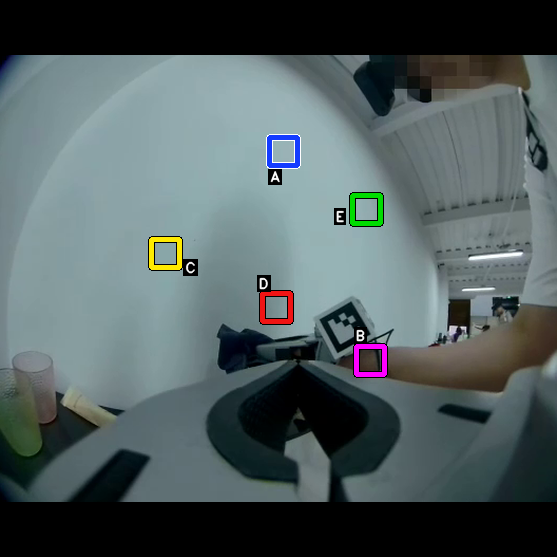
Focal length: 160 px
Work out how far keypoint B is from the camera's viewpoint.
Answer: 8in
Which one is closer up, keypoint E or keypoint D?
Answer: keypoint D
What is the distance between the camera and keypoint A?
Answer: 19in
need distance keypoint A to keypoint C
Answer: 19in
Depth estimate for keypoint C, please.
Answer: 12in
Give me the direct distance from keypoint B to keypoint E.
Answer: 33in
